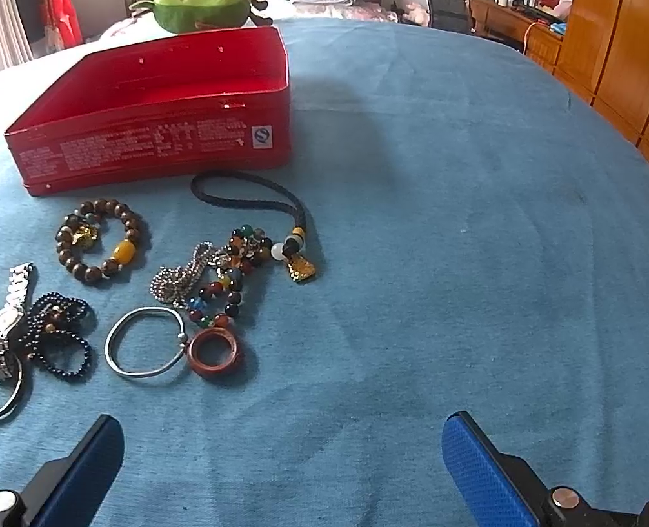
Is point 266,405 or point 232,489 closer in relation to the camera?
point 232,489

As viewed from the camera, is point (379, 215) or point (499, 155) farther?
point (499, 155)

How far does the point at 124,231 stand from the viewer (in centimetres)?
25.8

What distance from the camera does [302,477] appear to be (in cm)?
16.0

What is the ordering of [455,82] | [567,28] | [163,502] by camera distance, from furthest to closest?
[567,28] > [455,82] > [163,502]

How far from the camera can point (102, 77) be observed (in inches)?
16.21

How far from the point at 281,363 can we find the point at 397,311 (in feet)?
0.247

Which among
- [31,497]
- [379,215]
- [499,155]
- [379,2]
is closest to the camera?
[31,497]

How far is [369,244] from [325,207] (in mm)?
47

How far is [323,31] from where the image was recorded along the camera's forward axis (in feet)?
2.111

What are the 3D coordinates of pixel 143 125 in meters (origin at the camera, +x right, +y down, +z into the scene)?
(-0.134, -0.109, 0.267)

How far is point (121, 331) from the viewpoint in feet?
0.666

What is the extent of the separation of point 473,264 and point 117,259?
238mm

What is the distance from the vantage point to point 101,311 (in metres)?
0.211

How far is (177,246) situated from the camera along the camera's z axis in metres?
0.250

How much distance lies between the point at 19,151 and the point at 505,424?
0.404 m

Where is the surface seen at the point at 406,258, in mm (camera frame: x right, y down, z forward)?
(54, -3, 258)

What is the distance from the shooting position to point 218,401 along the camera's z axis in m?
0.182

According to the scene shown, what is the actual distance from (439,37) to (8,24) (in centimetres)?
211.7

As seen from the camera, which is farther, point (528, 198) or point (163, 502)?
point (528, 198)

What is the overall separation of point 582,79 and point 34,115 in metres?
2.238

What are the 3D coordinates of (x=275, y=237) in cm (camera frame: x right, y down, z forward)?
(-3.2, -1.7, 26.2)

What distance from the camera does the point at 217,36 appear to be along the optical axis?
0.419 metres
